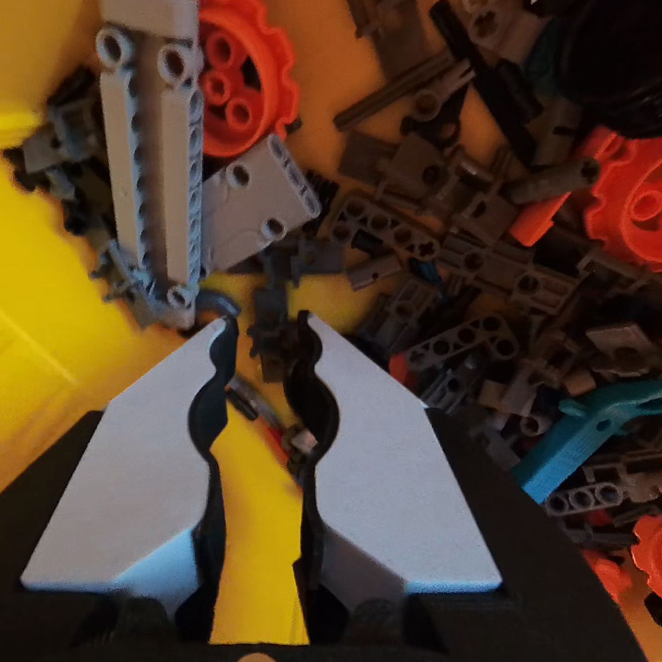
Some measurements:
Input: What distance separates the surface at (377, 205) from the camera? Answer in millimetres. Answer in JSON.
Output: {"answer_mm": 136}
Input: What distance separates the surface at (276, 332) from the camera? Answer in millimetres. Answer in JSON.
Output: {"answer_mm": 154}
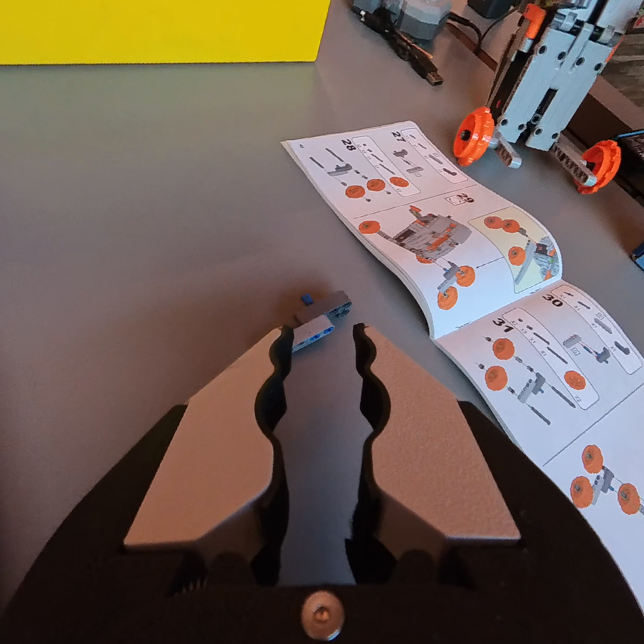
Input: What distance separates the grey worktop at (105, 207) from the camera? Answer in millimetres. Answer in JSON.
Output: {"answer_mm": 217}
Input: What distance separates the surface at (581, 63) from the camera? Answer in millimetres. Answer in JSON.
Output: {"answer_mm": 295}
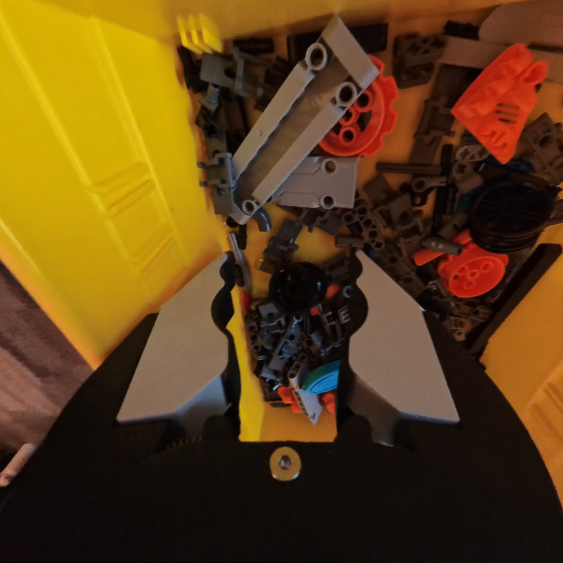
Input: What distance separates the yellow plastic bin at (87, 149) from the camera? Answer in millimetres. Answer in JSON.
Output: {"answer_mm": 74}
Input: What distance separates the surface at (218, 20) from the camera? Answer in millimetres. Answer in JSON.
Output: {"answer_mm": 85}
